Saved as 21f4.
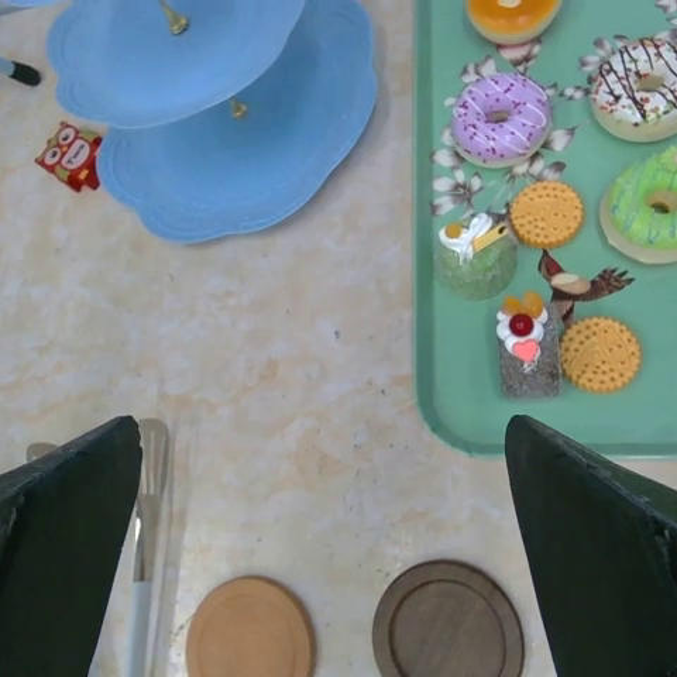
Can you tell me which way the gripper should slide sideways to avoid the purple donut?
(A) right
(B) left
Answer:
B
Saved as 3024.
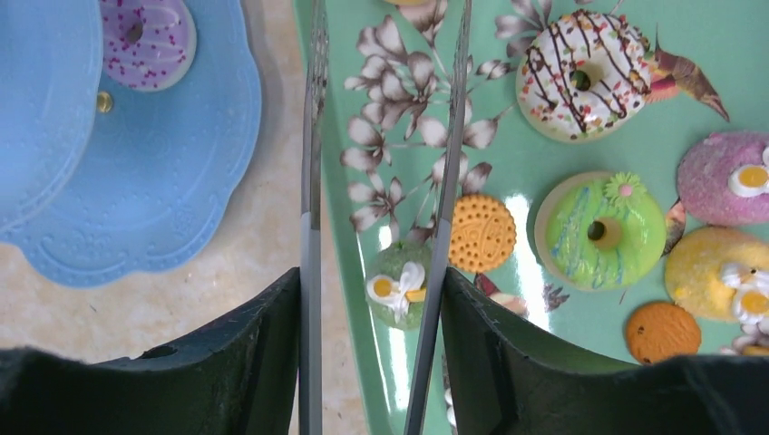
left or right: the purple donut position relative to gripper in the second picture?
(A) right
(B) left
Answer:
B
